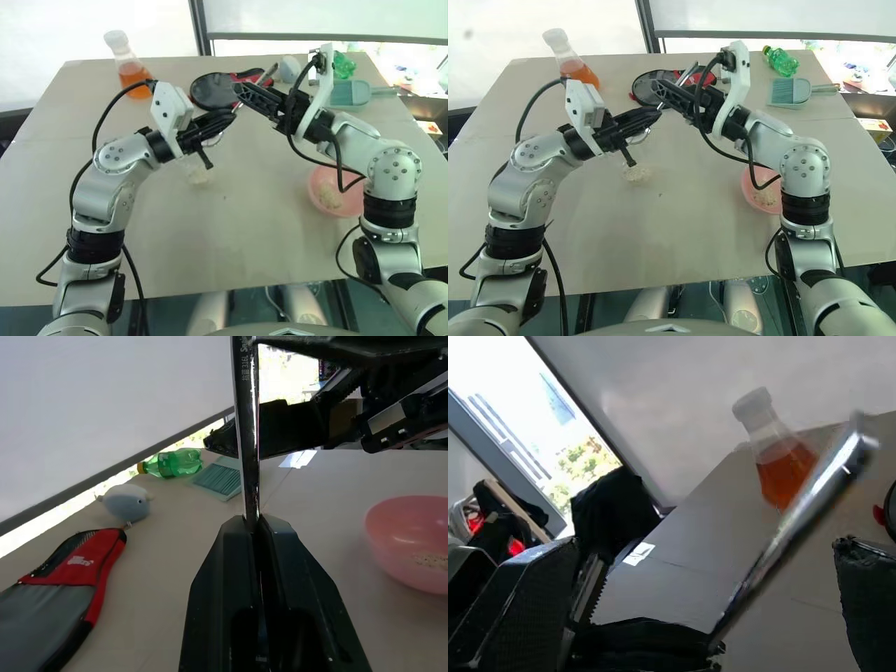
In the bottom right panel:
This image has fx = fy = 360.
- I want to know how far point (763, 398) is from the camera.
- Roughly 52.3 centimeters.
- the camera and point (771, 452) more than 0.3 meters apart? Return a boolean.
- True
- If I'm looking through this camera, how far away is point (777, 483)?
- I'd say 53.9 centimeters.
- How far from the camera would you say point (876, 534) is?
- 40.5 centimeters or so.
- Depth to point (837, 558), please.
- About 10.0 centimeters.
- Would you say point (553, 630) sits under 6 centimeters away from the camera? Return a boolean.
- False
